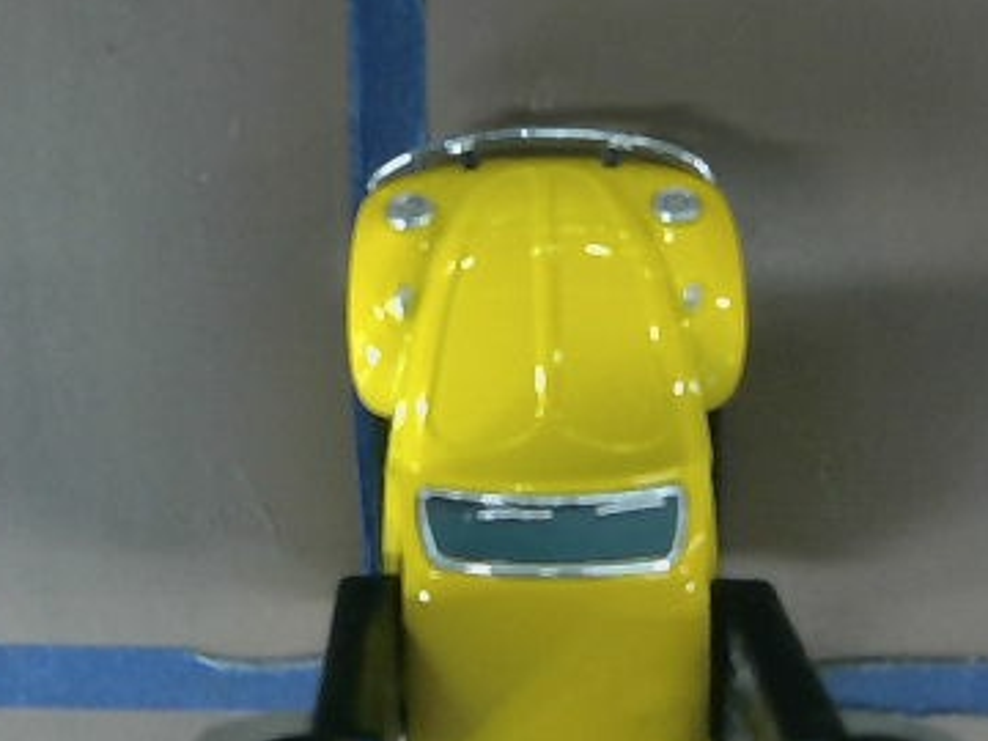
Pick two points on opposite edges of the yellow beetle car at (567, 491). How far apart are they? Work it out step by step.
Actual size ≈ 3.5 cm
Opposite edges: (385, 491), (712, 491)
Size in the image = 712 - 385 = 327 px
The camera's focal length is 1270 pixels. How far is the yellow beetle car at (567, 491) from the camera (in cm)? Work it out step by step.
Depth = focal length · actual size / size in the image = 1270 · 3.5 / 327 = 13.6 cm
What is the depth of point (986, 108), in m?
0.164
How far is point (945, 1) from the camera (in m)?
0.162
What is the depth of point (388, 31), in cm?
16.5
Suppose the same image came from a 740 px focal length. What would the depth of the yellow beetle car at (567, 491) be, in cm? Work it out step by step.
Depth = focal length · actual size / size in the image = 740 · 3.5 / 327 = 7.9 cm
